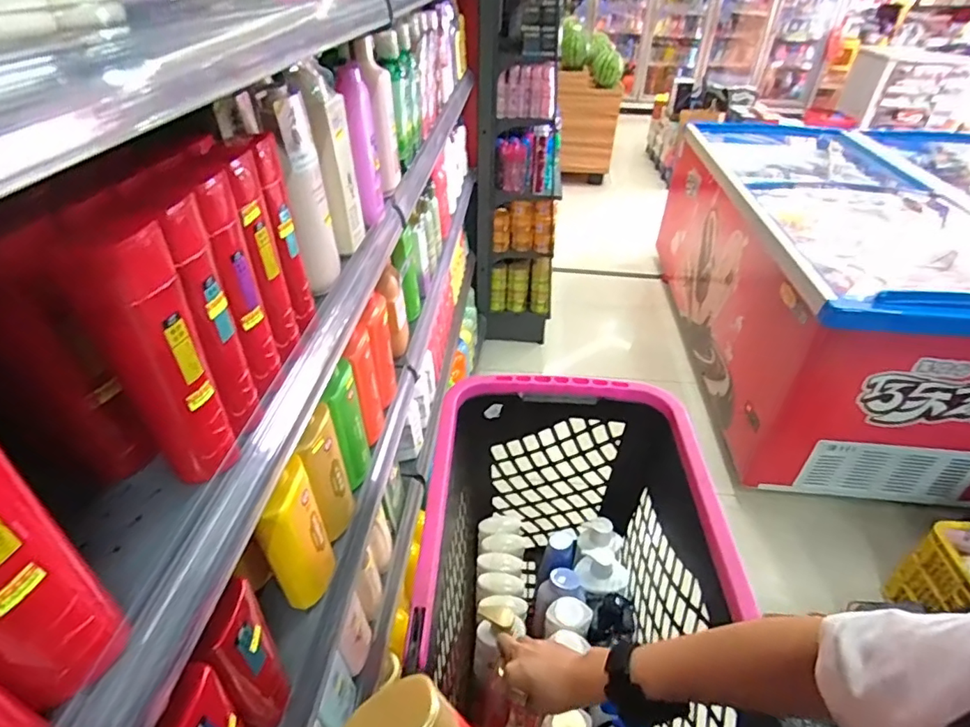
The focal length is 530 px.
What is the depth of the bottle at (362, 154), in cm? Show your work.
Edge pixels: (347, 62), (379, 220)
True span ~ 22.5 cm
Apparent span = sqrt((379 - 347)**2 + (220 - 62)**2) = 161 px
Depth = focal length * true span / apparent span = 530 * 22.5 / 161 = 74.1 cm
